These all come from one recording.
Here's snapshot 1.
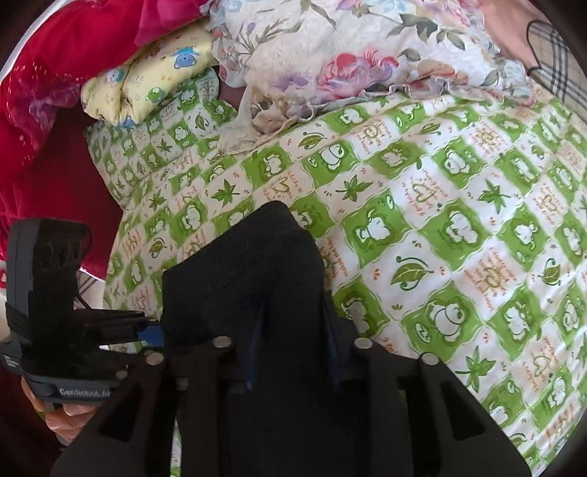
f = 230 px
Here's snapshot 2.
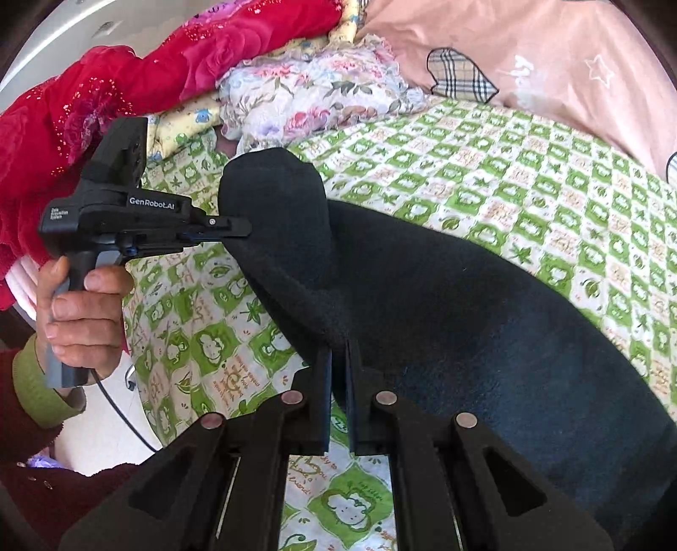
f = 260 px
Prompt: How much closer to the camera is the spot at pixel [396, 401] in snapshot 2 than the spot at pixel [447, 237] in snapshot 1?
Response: 48 mm.

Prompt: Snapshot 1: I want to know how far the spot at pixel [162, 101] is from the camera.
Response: 266 mm.

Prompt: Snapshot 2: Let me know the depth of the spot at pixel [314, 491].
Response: 115 mm.

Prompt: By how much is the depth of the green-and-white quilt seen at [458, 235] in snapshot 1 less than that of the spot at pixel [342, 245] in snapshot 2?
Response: 97 mm.

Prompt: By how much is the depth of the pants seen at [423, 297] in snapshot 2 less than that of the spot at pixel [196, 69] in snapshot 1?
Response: 56 mm.

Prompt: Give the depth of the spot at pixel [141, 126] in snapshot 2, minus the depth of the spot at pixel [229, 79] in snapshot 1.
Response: -90 mm.

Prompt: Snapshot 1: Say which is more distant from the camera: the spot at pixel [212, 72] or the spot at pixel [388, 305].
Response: The spot at pixel [212, 72].

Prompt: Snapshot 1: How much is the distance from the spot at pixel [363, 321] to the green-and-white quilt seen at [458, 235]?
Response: 88 mm.

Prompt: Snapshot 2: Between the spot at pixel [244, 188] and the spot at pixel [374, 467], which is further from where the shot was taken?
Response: The spot at pixel [244, 188].

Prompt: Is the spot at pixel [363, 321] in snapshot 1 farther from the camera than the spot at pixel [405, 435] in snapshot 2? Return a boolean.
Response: True

